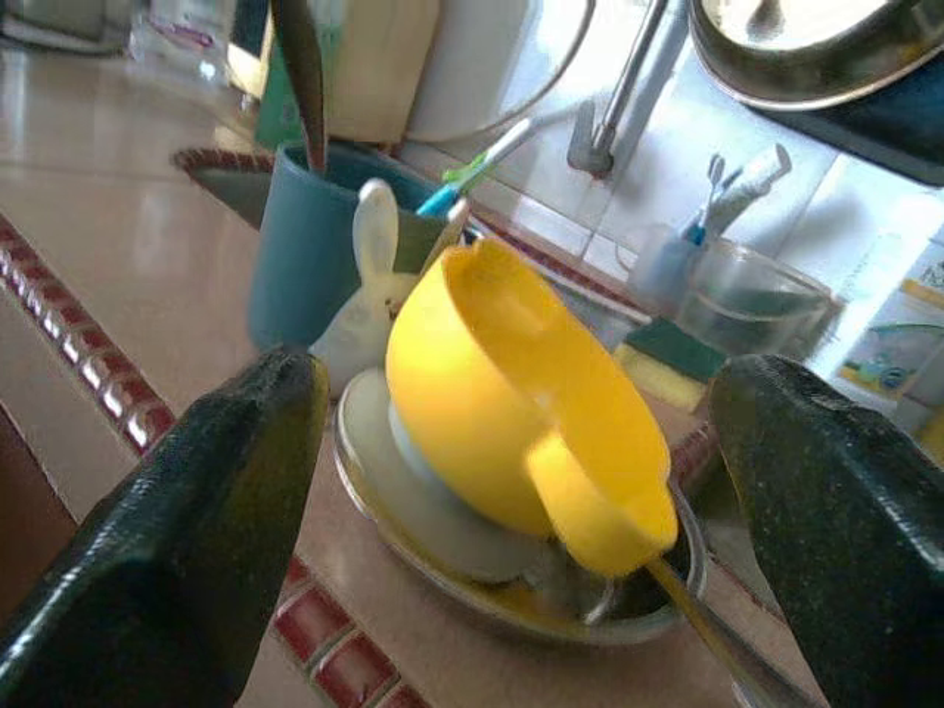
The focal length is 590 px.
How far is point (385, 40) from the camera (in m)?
0.719
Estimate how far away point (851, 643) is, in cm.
6.7
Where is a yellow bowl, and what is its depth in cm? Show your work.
Location: (519, 409)
Edges: (414, 290), (649, 557)
Span in the image = √((649 - 414)² + (557 - 290)²) = 356 px
Real span ≈ 10.9 cm
Distance from the camera = focal length · real span / span in the image = 590 · 10.9 / 356 = 18.1 cm
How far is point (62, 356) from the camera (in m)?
0.252
